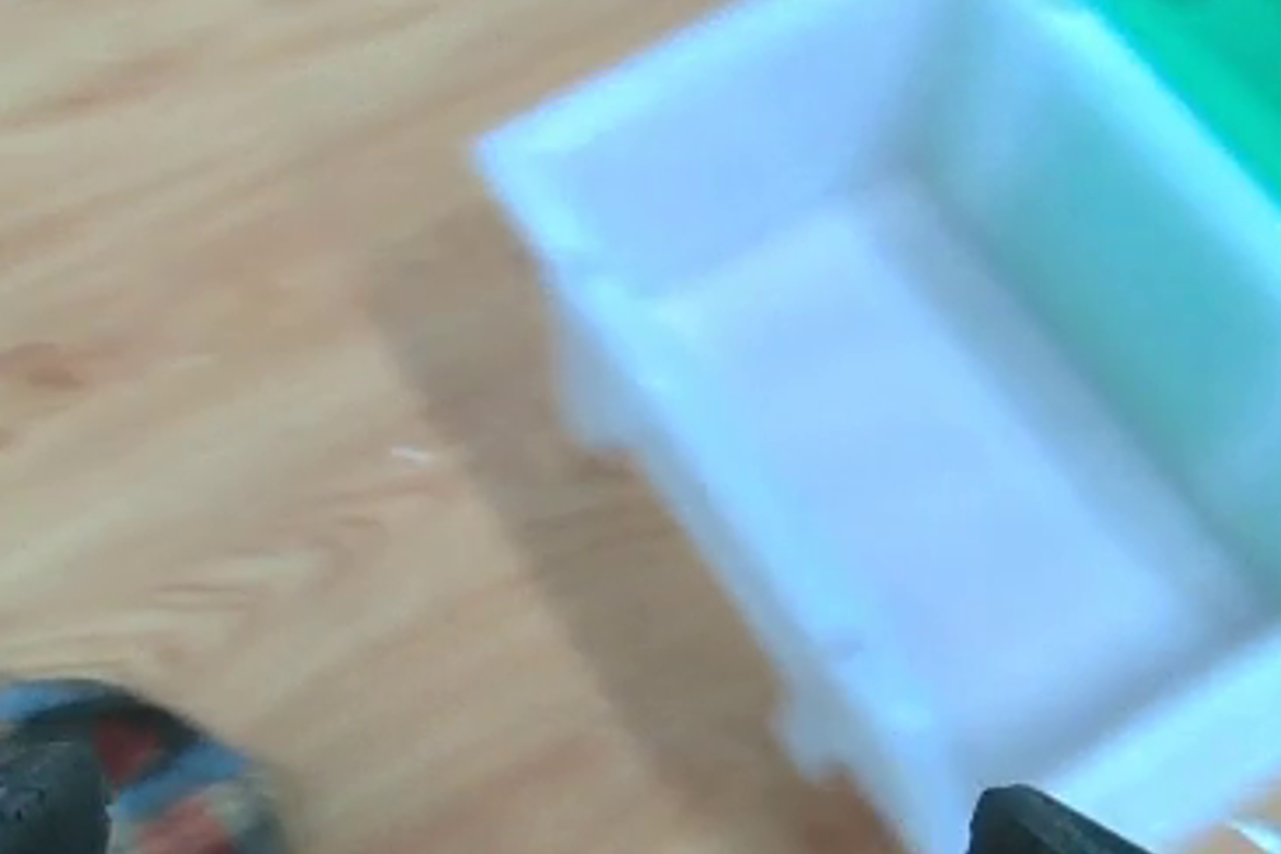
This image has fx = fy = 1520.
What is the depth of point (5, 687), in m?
0.32
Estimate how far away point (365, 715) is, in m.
0.34
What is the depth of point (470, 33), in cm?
40.2
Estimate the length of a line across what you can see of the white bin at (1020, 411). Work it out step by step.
True span ≈ 18.5 cm
Edges: (742, 4), (1261, 790)
Span in pixels = √((1261 - 742)² + (790 - 4)²) = 942 px
